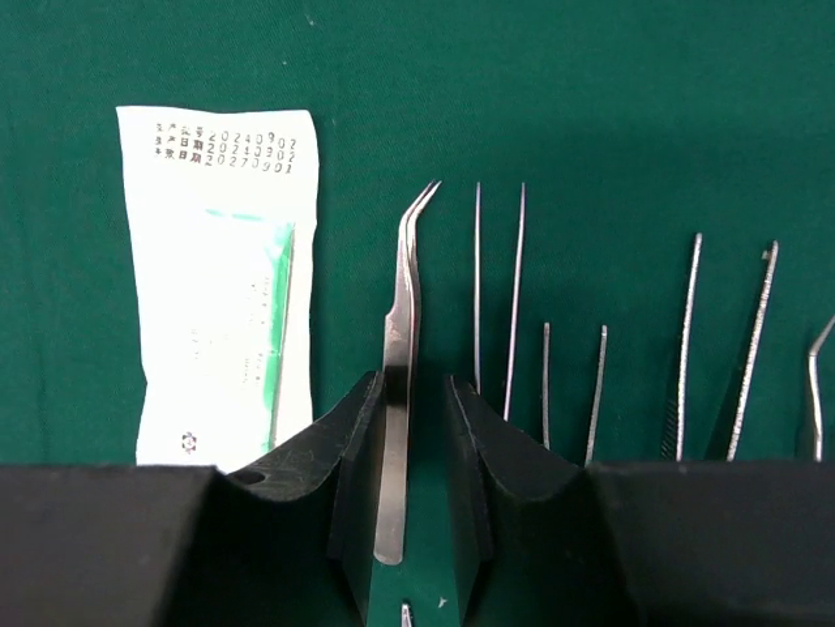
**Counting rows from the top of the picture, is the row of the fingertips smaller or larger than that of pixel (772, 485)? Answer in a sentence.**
The row number is smaller for the fingertips.

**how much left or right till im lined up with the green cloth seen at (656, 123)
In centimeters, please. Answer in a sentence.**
Measured sideways from the fingers, the position of the green cloth seen at (656, 123) is 6.9 centimeters right.

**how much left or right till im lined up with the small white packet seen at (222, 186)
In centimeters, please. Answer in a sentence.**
Measured sideways from the fingers, the position of the small white packet seen at (222, 186) is 5.3 centimeters left.

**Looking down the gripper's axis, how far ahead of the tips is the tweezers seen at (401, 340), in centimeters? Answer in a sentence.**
Looking down the gripper's axis, the fingertips are behind the tweezers seen at (401, 340) by 0.9 centimeters.

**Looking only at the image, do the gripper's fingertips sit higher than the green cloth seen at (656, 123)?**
No.

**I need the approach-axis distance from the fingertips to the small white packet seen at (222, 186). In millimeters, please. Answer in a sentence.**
The approach depth from the fingertips to the small white packet seen at (222, 186) is about 42 millimeters.

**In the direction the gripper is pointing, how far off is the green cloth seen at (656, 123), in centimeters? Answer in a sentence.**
The along-axis distance from the fingertips to the green cloth seen at (656, 123) works out to 4.6 centimeters.

